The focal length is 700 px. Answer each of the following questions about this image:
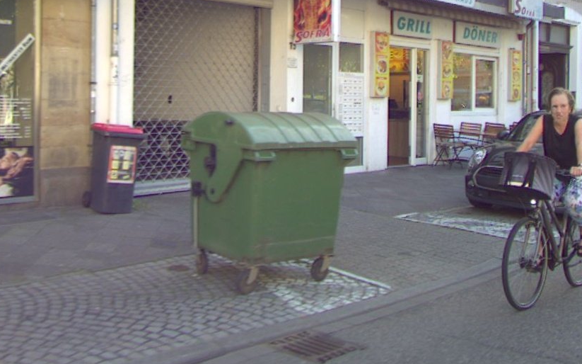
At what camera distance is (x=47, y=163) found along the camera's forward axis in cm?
849

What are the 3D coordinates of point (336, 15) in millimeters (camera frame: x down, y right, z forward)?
(-2542, 723, 11190)

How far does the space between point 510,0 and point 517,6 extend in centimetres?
58

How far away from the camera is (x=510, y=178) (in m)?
5.75

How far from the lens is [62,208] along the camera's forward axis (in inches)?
331

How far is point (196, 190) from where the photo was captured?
6219mm

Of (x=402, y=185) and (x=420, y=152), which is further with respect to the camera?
(x=420, y=152)

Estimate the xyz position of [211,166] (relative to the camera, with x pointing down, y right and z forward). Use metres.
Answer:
(-0.13, -0.69, 6.04)

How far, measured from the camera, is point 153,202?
30.6 feet

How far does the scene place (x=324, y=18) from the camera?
1123cm

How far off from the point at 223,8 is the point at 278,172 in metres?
7.49

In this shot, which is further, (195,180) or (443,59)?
(443,59)

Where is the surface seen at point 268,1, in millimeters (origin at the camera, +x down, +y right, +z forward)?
(-2940, -388, 11740)

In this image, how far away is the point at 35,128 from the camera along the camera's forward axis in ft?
27.6

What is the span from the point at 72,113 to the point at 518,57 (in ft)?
40.6

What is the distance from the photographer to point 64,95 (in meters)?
8.62

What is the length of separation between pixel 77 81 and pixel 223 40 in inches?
176

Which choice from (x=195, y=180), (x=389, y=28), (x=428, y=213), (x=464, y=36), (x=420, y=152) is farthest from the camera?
(x=464, y=36)

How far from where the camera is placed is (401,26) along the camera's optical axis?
46.2 feet

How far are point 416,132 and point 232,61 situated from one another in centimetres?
458

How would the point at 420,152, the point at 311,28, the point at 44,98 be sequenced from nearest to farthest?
1. the point at 44,98
2. the point at 311,28
3. the point at 420,152

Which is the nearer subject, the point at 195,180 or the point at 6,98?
the point at 195,180

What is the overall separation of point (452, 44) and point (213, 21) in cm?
549
